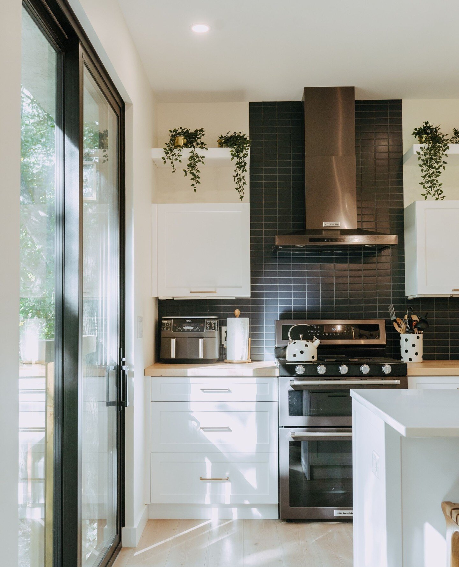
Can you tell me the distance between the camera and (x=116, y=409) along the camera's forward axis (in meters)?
2.57

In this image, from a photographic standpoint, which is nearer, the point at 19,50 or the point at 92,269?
the point at 19,50

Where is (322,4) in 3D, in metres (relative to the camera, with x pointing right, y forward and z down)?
(0.47, 2.45, -1.41)

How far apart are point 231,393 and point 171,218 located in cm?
126

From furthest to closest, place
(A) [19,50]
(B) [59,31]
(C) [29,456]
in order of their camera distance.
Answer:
(B) [59,31] > (C) [29,456] > (A) [19,50]

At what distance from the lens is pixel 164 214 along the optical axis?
336 centimetres

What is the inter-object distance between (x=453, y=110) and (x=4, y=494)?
3.78 m

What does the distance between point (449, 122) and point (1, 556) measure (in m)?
3.79

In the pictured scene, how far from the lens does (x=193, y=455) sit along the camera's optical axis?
3000 mm

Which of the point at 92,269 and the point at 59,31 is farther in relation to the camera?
the point at 92,269

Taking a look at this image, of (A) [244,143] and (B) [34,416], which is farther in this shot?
(A) [244,143]

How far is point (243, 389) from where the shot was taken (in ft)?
9.93

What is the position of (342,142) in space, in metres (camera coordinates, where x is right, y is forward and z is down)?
(0.80, 3.44, -1.00)

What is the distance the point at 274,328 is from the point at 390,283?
0.93m

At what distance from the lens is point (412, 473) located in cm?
160

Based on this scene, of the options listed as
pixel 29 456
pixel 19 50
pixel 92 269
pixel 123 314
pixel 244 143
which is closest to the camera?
pixel 19 50

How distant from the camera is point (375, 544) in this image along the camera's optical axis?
171 centimetres

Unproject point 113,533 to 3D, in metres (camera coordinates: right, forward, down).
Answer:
(-0.60, 2.53, 1.30)

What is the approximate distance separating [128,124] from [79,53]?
84 centimetres

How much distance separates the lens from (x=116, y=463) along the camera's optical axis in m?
2.58

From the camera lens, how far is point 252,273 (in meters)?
3.63

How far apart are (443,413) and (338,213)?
2.00m

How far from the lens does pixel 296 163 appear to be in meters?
3.66
